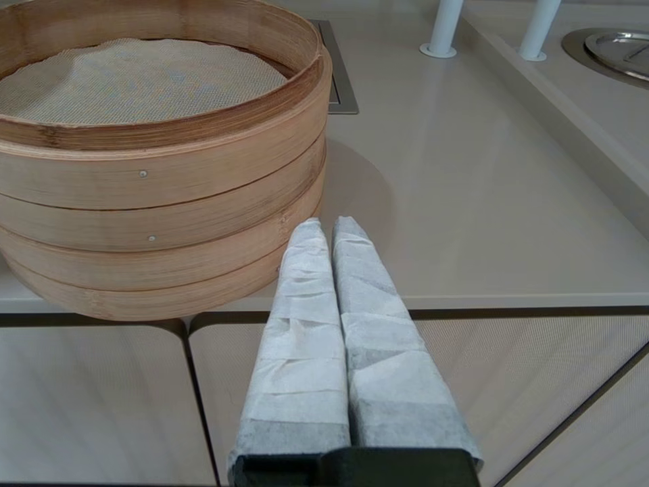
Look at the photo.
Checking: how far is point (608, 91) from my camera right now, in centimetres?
~65.1 cm

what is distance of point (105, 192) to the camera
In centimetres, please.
~22.8 cm

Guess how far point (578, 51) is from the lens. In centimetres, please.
~75.5 cm

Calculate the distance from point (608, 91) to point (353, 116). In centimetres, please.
~39.7 cm

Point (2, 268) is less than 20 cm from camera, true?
no

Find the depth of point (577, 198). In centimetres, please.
~44.5 cm

